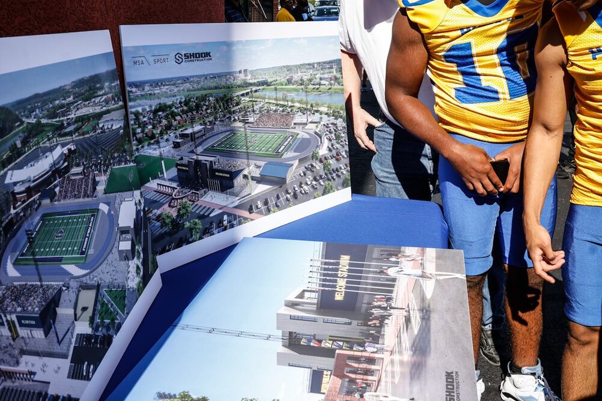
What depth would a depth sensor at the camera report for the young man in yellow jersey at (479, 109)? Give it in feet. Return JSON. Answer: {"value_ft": 6.1}
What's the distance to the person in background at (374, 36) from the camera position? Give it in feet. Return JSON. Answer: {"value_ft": 7.7}
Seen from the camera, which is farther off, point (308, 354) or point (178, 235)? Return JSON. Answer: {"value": "point (178, 235)"}
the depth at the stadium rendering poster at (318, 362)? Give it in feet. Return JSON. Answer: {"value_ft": 4.0}
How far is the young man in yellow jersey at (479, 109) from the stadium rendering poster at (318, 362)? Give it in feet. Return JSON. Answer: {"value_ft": 3.3}
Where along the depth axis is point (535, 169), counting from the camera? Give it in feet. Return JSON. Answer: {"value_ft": 5.7}
